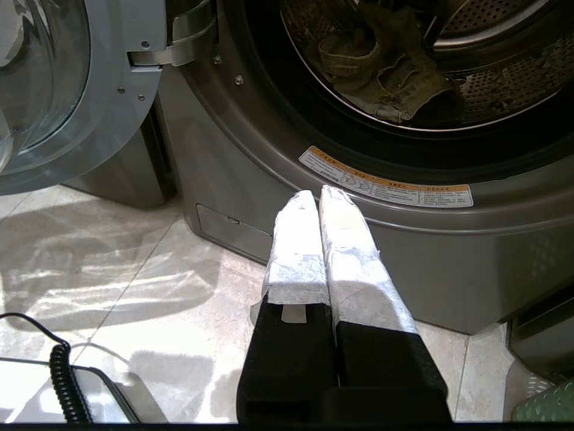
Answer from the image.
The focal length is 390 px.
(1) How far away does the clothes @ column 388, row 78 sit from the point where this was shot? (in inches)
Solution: Around 24.0 inches.
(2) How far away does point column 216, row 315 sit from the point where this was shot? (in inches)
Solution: Around 30.8 inches.
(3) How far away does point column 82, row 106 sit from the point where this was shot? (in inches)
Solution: Around 17.3 inches.
